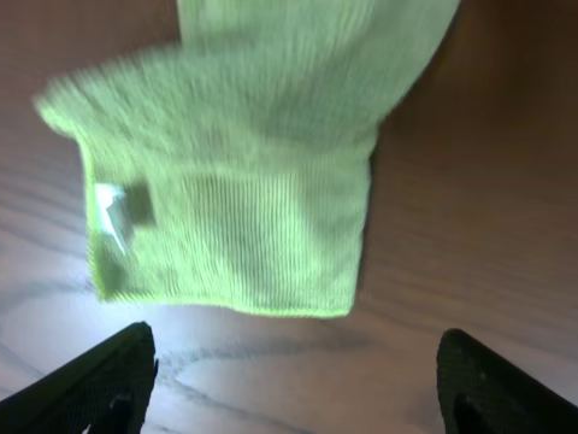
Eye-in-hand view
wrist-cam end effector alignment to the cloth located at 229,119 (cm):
3.1 left, 3.6 up
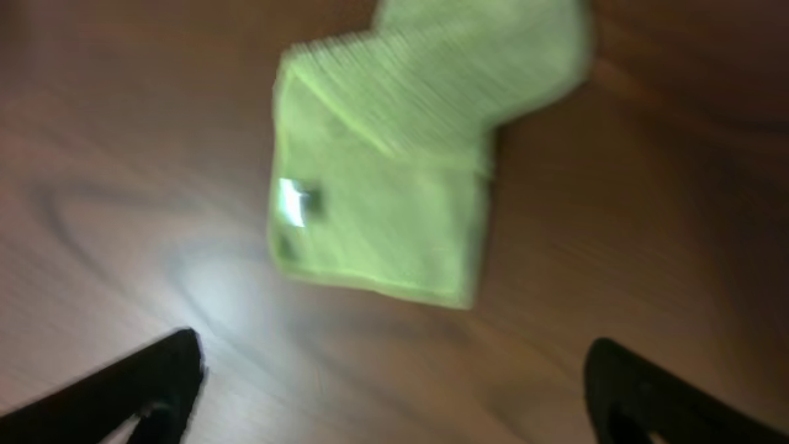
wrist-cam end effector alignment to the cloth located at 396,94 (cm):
0.2 right, 3.8 up
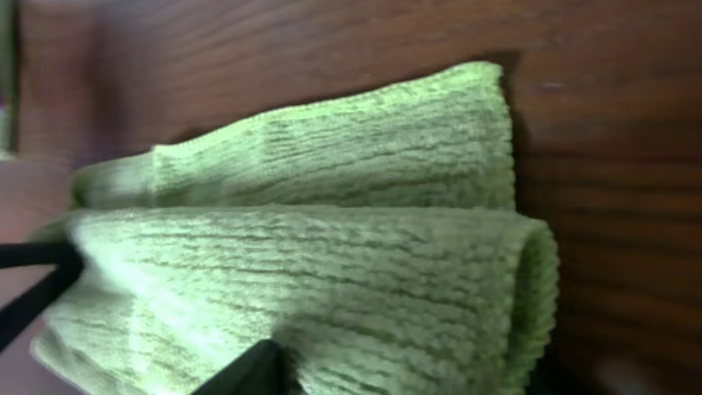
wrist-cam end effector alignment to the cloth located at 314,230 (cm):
1.8 left, 2.6 up
